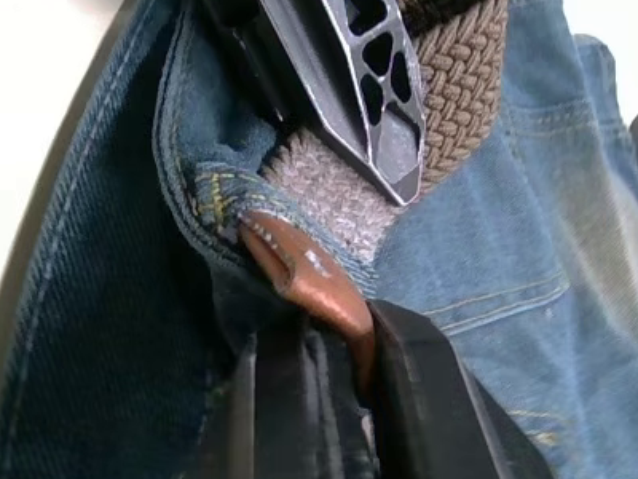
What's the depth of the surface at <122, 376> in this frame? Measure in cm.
Estimated at 10.9cm.

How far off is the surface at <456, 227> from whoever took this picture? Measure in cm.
I'd estimate 22.0cm.

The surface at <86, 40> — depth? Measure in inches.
Estimated at 5.4in.

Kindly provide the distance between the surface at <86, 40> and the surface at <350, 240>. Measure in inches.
It comes to 2.8in.

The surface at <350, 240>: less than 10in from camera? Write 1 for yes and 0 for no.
1

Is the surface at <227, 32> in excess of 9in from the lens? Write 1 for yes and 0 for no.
0

